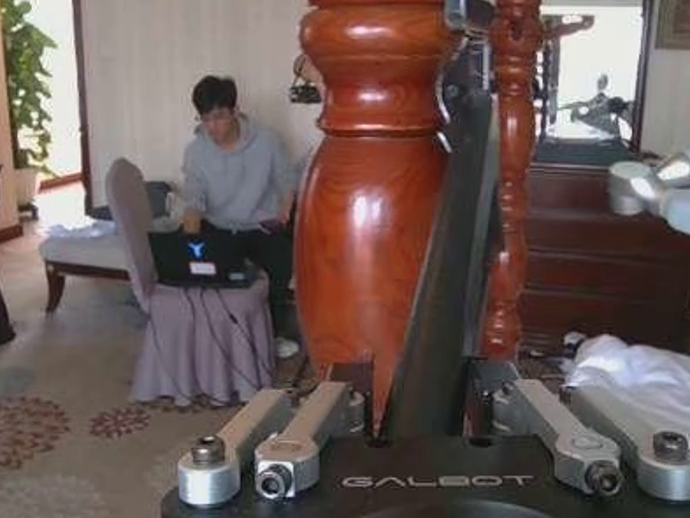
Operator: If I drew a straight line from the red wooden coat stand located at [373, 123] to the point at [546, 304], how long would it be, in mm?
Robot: Roughly 3062 millimetres.
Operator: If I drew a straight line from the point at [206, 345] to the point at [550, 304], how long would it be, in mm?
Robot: Roughly 1575 millimetres.
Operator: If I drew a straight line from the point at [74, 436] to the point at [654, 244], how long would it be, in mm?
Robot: Roughly 2451 millimetres.
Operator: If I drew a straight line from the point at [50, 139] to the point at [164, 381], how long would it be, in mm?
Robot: Roughly 2616 millimetres.
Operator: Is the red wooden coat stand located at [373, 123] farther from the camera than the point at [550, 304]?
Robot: No.
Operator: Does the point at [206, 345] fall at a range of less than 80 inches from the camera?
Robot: No.
